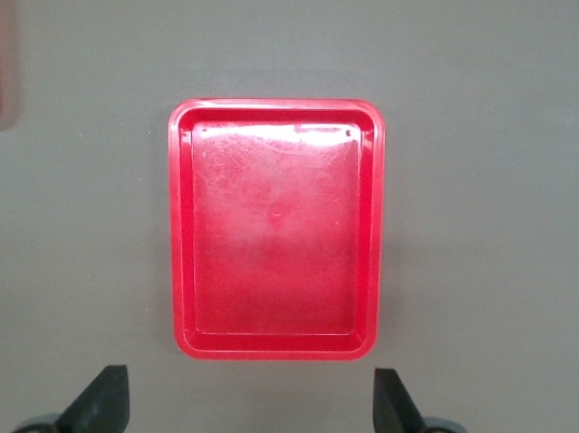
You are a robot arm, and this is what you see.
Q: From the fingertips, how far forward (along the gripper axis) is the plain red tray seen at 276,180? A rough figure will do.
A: I'd say 39 centimeters.
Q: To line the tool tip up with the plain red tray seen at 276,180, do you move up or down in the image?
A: Up, toward the plain red tray seen at 276,180.
